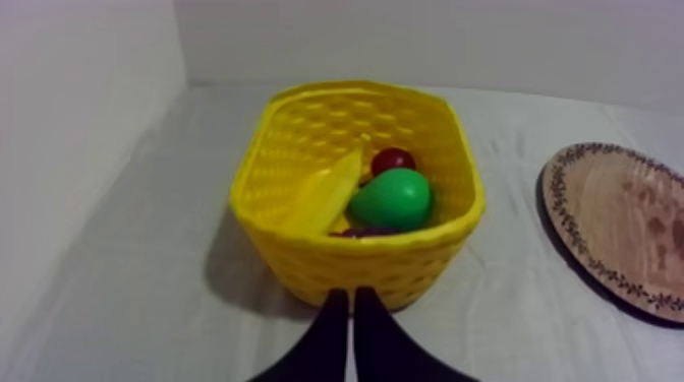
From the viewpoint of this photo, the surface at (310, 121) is 16.0 inches away.
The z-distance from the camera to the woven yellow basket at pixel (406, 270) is 10.3 inches.
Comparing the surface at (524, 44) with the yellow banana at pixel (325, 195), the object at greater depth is the surface at (524, 44).
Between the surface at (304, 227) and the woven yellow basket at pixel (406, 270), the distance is 4.9 inches.
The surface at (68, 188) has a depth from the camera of 14.4 inches.
